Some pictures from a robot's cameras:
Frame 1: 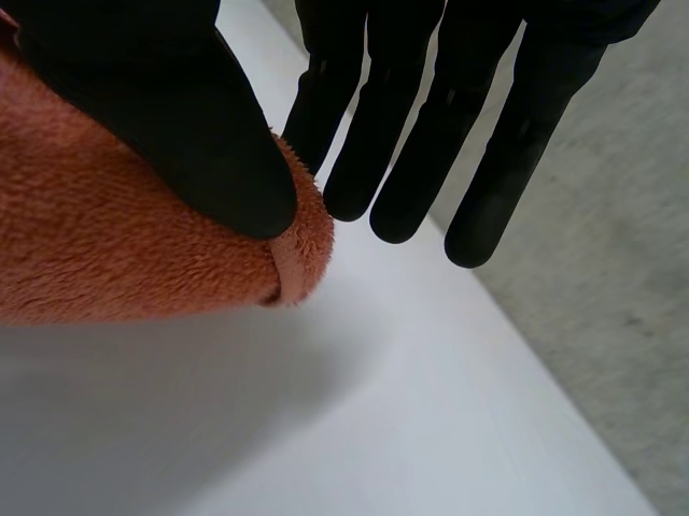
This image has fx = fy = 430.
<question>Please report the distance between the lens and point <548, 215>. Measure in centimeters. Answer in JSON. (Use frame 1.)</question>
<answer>{"estimate_cm": 49.0}</answer>
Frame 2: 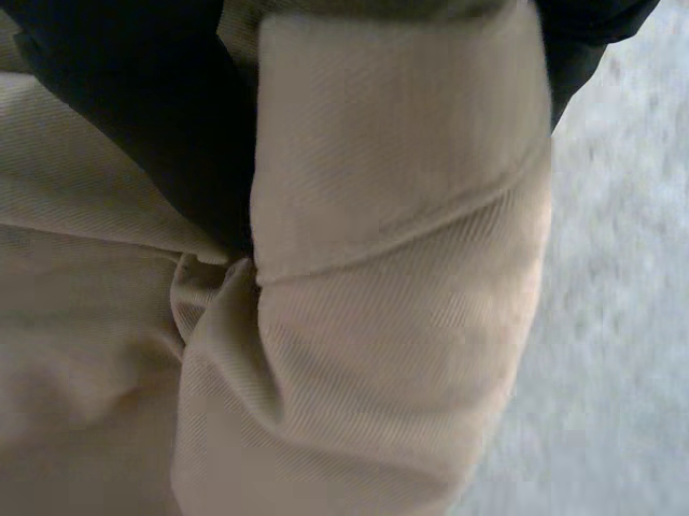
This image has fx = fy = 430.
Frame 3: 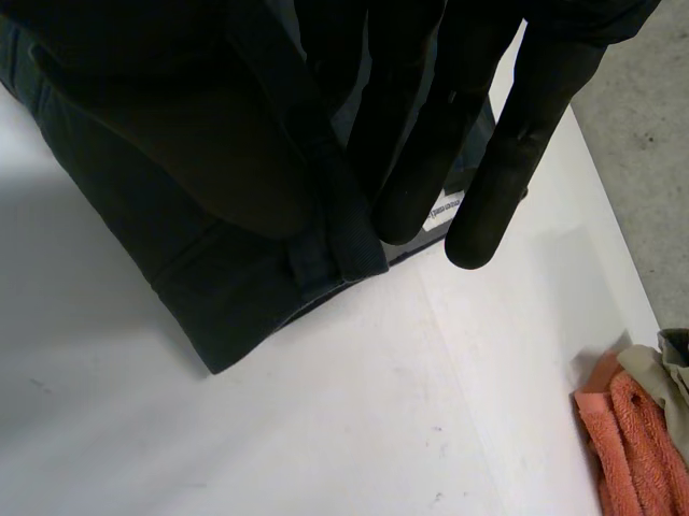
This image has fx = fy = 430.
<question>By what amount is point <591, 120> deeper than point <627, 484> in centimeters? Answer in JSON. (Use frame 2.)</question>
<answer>{"estimate_cm": 7.3}</answer>
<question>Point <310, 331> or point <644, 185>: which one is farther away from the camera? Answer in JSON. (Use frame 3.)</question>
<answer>{"estimate": "point <644, 185>"}</answer>
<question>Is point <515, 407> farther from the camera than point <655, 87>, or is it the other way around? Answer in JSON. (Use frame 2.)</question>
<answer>{"estimate": "point <655, 87>"}</answer>
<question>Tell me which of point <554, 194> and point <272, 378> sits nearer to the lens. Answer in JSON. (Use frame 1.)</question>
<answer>{"estimate": "point <272, 378>"}</answer>
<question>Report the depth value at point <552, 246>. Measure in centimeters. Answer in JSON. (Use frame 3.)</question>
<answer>{"estimate_cm": 43.0}</answer>
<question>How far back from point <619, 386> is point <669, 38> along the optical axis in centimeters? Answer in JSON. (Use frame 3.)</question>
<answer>{"estimate_cm": 24.1}</answer>
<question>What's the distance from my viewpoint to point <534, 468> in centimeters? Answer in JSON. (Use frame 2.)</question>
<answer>{"estimate_cm": 46.7}</answer>
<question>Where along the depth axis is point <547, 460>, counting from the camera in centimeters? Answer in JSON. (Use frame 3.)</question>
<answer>{"estimate_cm": 30.9}</answer>
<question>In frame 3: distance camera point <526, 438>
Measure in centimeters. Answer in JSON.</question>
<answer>{"estimate_cm": 30.0}</answer>
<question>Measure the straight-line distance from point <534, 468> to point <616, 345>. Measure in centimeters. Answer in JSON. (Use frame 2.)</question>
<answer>{"estimate_cm": 17.8}</answer>
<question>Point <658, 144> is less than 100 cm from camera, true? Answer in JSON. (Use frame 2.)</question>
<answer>{"estimate": true}</answer>
